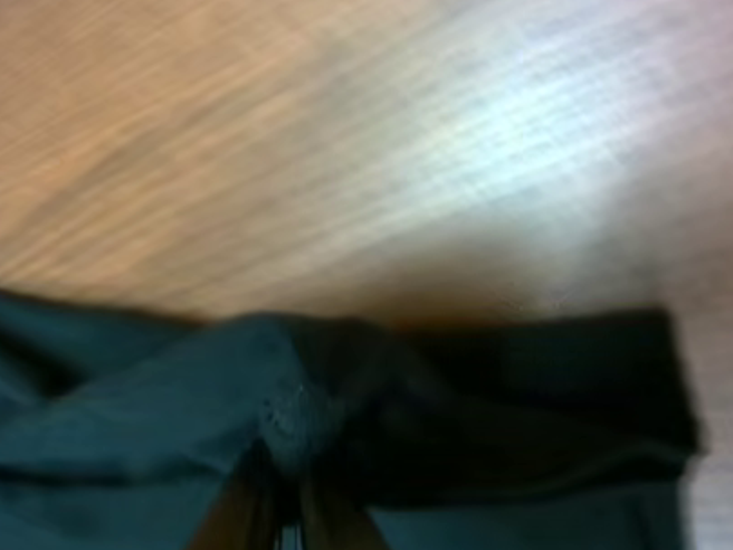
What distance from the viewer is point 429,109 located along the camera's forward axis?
0.189 metres

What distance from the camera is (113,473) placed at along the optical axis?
0.857 ft

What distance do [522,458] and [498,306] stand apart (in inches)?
1.80

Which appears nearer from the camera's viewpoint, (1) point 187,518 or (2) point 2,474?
(1) point 187,518

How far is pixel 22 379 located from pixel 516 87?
0.249m

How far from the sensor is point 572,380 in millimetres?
186

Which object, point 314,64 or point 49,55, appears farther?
point 49,55

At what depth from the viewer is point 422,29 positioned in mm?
185

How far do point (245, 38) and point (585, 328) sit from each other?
150mm

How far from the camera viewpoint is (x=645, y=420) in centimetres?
18.1

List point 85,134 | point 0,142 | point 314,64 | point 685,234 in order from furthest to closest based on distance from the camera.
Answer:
point 0,142 > point 85,134 > point 314,64 > point 685,234

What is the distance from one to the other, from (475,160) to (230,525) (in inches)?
5.74

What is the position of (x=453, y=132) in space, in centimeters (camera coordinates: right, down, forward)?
(2.6, -4.5, 18.8)

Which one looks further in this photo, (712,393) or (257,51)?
(257,51)

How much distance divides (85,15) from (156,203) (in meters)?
0.087

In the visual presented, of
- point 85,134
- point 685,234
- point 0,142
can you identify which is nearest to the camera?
point 685,234

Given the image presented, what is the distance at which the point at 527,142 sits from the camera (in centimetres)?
18.1

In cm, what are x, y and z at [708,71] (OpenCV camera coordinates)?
(8.8, -5.3, 16.3)

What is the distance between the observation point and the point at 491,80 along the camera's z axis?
0.181 meters

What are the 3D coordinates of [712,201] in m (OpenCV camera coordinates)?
(0.090, -0.020, 0.168)

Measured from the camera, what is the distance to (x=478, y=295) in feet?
0.634

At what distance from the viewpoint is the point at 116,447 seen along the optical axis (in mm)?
252

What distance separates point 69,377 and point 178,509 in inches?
3.10
